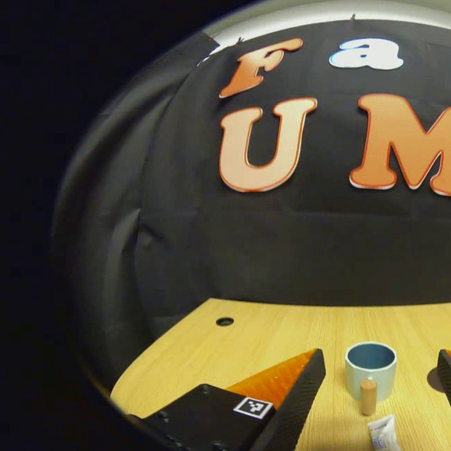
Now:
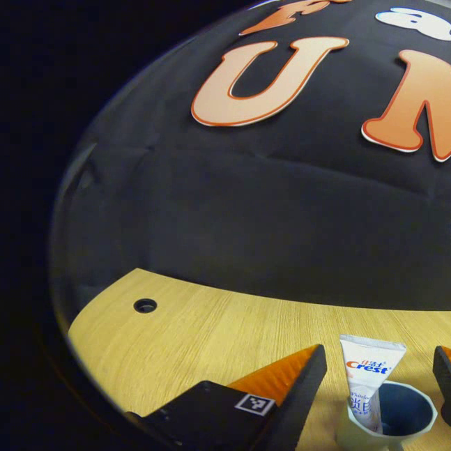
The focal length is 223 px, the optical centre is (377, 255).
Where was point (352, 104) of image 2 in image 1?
[337, 159]
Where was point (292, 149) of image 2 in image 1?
[307, 203]
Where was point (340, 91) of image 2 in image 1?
[326, 152]
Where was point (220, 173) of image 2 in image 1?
[262, 227]
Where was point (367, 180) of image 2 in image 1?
[365, 215]
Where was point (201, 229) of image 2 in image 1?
[258, 266]
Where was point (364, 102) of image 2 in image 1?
[345, 155]
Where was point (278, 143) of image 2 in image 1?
[296, 200]
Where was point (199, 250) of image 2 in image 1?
[259, 280]
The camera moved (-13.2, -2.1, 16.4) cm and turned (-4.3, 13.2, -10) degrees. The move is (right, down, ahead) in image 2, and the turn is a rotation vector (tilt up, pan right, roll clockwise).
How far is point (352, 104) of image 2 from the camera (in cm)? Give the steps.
Match in image 1: (337, 159)
Lens distortion: too large to triangulate
Depth by eye ~ 37.7 cm
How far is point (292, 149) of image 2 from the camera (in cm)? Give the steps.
Match in image 1: (307, 203)
Lens distortion: too large to triangulate
Depth by eye ~ 37.9 cm
